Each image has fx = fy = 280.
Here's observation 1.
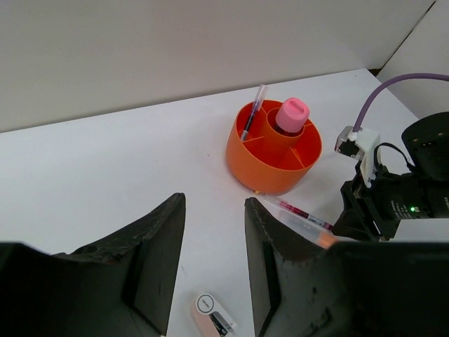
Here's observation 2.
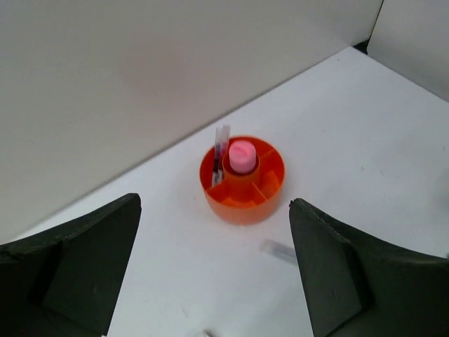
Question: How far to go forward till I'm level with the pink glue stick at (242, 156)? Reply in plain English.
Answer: Ignoring sideways offset, the pink glue stick at (242, 156) is ahead of the fingertips along the gripper's pointing direction by 8.0 inches.

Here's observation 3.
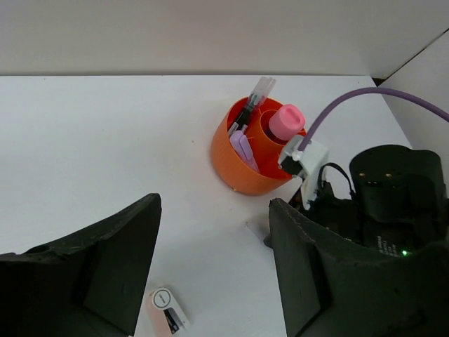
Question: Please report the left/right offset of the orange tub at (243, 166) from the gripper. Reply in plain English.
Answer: The TCP must translate sideways to align with the orange tub at (243, 166), by 1.3 inches right.

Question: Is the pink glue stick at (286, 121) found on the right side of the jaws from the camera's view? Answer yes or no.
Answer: yes

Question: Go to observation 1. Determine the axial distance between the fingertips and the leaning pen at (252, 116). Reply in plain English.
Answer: Depth-wise, along the approach, the leaning pen at (252, 116) lies in front of the fingers by 11.2 inches.

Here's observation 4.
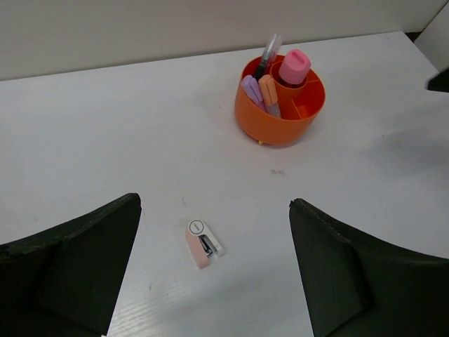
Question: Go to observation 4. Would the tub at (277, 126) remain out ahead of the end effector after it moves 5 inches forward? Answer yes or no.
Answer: yes

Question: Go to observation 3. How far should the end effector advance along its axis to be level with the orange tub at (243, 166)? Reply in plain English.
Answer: Depth-wise, along the approach, the orange tub at (243, 166) lies in front of the fingers by 6.8 inches.

